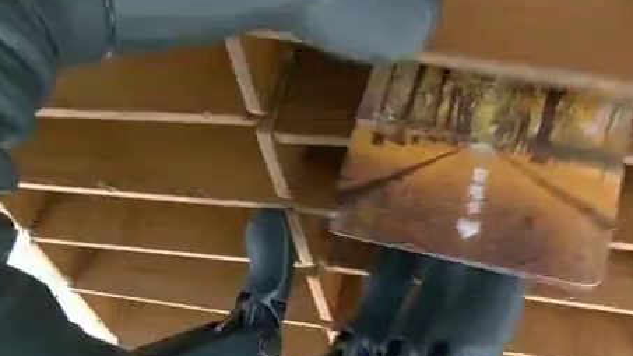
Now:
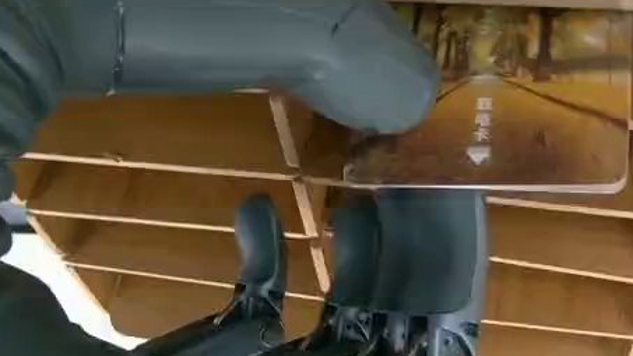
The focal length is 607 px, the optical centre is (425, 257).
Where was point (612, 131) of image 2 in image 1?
moved
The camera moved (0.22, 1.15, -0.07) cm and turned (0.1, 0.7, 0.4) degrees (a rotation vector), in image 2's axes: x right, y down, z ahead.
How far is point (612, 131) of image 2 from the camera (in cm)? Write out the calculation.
Match in image 1: it moved, so can't triangulate
Estimated depth ~ 11.4 cm
